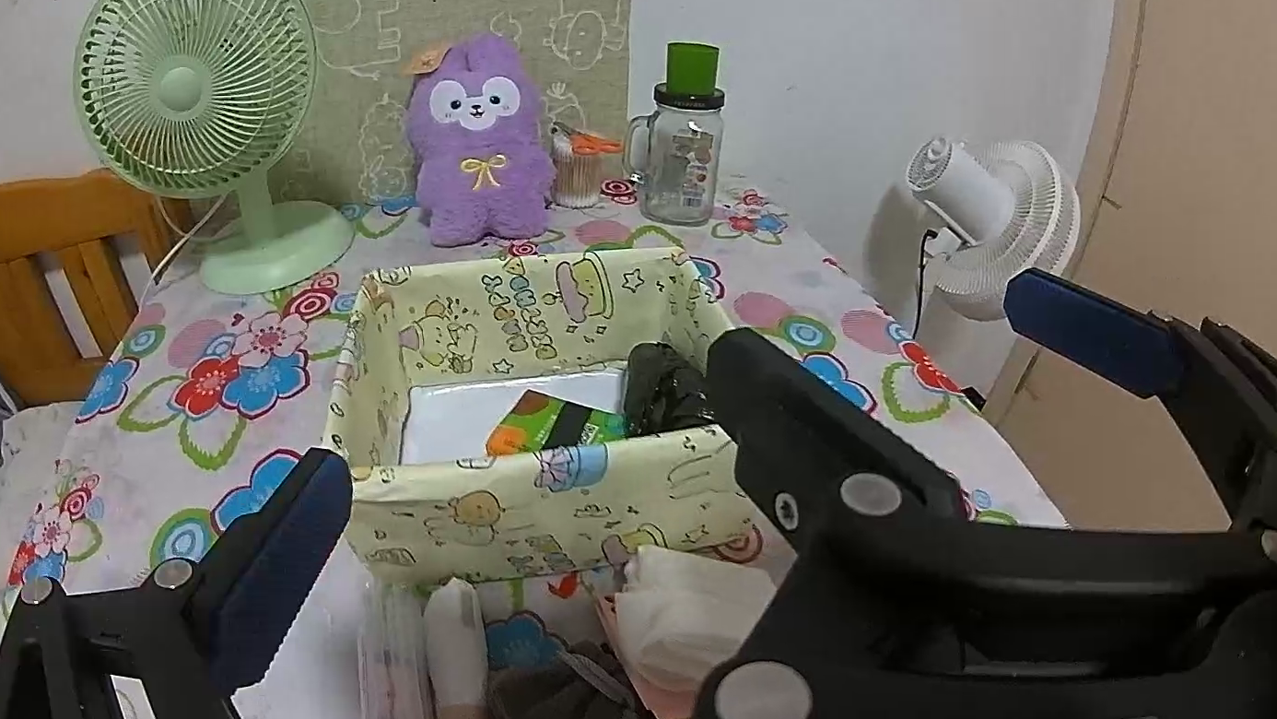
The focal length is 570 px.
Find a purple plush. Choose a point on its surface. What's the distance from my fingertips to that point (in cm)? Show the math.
Where the fingertips would meet: at (581, 440), depth ≈ 13.1 cm
Purple plush: at (482, 147), depth ≈ 52.5 cm
Ahead = object depth − fingertip depth = 52.5 − 13.1 = 39.4 cm
Right of the fingertips ≈ -9.6 cm
Down from the fingertips ≈ -17.4 cm
Straight-line distance = √(ahead² + right² + down²) = √(39.4² + (-9.6)² + (-17.4)²) = 44.1 cm
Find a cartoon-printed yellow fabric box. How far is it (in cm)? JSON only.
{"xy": [551, 515], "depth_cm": 22.4}
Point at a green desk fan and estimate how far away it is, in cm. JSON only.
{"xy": [196, 91], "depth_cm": 32.9}
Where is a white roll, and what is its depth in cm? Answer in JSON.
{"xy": [454, 654], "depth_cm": 20.7}
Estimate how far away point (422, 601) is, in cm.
23.2
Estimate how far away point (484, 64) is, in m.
0.56
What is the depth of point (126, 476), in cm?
28.2
